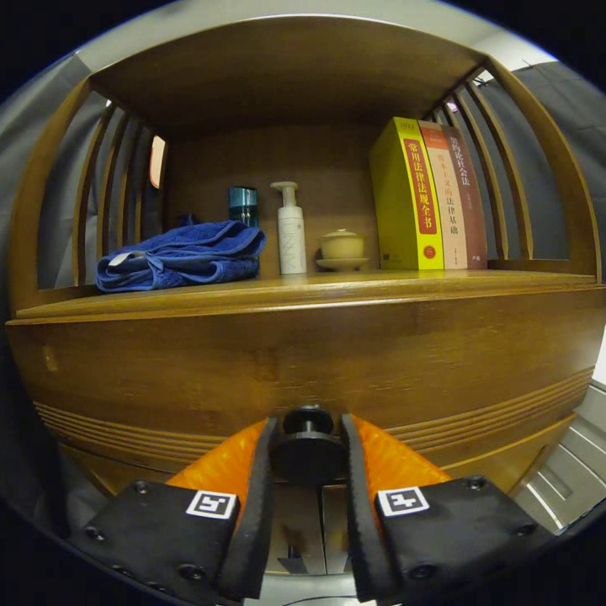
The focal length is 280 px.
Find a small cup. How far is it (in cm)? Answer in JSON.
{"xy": [341, 242], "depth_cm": 44.7}
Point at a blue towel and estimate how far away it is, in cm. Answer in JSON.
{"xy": [203, 253], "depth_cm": 27.3}
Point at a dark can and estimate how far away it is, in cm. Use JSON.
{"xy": [240, 194], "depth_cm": 45.1}
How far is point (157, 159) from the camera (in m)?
0.436
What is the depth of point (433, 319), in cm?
14.9
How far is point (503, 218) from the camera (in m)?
0.303
